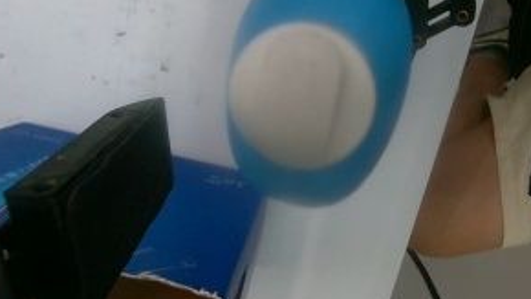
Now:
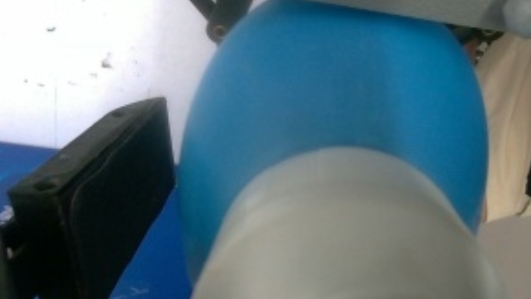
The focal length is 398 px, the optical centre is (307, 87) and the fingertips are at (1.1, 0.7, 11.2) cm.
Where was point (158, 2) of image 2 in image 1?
[215, 16]
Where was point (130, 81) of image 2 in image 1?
[184, 85]
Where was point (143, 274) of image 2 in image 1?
[186, 254]
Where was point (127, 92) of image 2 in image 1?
[180, 94]
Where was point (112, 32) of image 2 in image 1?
[173, 39]
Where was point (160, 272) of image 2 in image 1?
[200, 254]
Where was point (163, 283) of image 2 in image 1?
[208, 259]
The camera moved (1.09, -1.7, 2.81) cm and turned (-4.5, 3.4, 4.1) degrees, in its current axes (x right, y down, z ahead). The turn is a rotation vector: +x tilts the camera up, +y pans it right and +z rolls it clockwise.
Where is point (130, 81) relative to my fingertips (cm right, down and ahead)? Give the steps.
In image 1: (184, 85)
Lens distortion: small
Corrected for the turn = (184, 85) rotated by (4.5, -3.4, -4.1) degrees = (156, 63)
Disparity in x = 156 - 130 = 26 px
Pixels from centre = 156 - 307 = -151 px
Depth = (focal length · move right - pixels from centre · move ahead) / disparity = (398 · 1.09 - (-151) · 2.81) / 26 = (433.82 - (-424.31)) / 26 = 858.13 / 26 = 33.0 cm
Right of the camera = (x - centre x) · depth / focal length = (130 - 307) · 33.0 / 398 = -14.7 cm
Down from the camera = (y - centre y) · depth / focal length = (81 - 87) · 33.0 / 398 = -0.5 cm
From the fingertips = (right, down, depth) - fingertips = (-14.7, -0.5, 33.0) - (1.1, 0.7, 11.2) = (-15.8, -1.2, 21.8) cm
Between the fingers? no
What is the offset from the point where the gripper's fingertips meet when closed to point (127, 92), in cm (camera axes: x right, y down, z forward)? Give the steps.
In image 1: (180, 94)
Lens distortion: small
Corrected for the turn = (180, 94) rotated by (4.5, -3.4, -4.1) degrees = (153, 73)
Disparity in x = 153 - 127 = 26 px
Pixels from centre = 153 - 307 = -154 px
Depth = (focal length · move right - pixels from centre · move ahead) / disparity = (398 · 1.09 - (-154) · 2.81) / 26 = (433.82 - (-432.74)) / 26 = 866.56 / 26 = 33.3 cm
Right of the camera = (x - centre x) · depth / focal length = (127 - 307) · 33.3 / 398 = -15.1 cm
Down from the camera = (y - centre y) · depth / focal length = (92 - 87) · 33.3 / 398 = 0.4 cm
From the fingertips = (right, down, depth) - fingertips = (-15.1, 0.4, 33.3) - (1.1, 0.7, 11.2) = (-16.2, -0.3, 22.1) cm
Between the fingers? no
